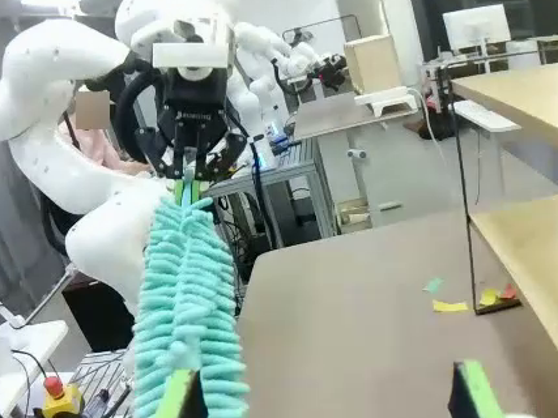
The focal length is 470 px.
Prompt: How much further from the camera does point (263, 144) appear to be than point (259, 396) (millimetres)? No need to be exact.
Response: 1613 millimetres, approximately.

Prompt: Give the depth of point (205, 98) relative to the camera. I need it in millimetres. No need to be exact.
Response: Roughly 512 millimetres from the viewpoint.

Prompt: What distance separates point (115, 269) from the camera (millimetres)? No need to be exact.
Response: That's 782 millimetres.

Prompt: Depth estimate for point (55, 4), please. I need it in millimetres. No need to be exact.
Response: 3952 millimetres or so.

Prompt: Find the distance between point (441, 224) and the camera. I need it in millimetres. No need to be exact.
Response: I'd estimate 951 millimetres.

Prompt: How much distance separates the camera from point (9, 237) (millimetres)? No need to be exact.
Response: About 3729 millimetres.

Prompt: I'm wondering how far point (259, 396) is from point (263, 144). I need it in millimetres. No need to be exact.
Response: Roughly 1712 millimetres.

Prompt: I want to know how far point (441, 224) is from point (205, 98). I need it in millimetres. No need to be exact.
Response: About 629 millimetres.

